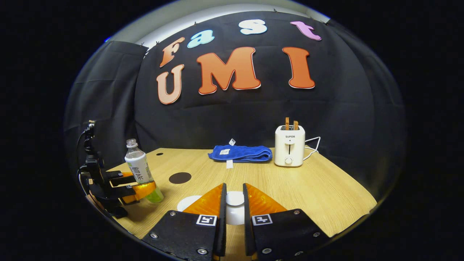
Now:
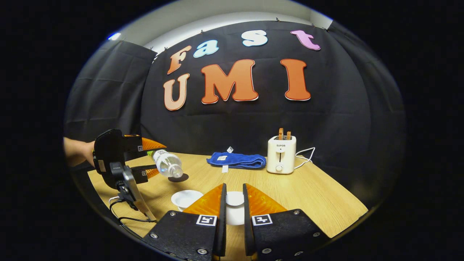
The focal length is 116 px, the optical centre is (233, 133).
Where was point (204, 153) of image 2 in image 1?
[205, 147]
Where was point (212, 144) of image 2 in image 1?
[212, 137]
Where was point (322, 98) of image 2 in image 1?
[325, 86]
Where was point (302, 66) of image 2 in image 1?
[305, 54]
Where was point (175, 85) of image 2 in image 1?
[169, 77]
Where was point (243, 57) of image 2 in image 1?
[242, 45]
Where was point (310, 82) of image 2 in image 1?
[313, 70]
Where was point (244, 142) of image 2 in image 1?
[247, 133]
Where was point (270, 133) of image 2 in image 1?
[275, 123]
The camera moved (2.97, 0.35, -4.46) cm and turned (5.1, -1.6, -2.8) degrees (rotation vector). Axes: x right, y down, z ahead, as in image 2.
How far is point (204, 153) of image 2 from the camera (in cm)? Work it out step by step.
In image 1: (205, 147)
Lens distortion: small
With the camera's turn undone = (205, 147) rotated by (-5.1, 1.6, 2.8) degrees = (207, 156)
Shift in x = 207 - 204 = 3 px, too small to triangulate
Depth by eye ≈ 79.0 cm
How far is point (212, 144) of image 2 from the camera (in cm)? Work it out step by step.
In image 1: (212, 137)
Lens distortion: small
With the camera's turn undone = (212, 137) rotated by (-5.1, 1.6, 2.8) degrees = (215, 146)
Shift in x = 215 - 212 = 3 px, too small to triangulate
Depth by eye ≈ 75.8 cm
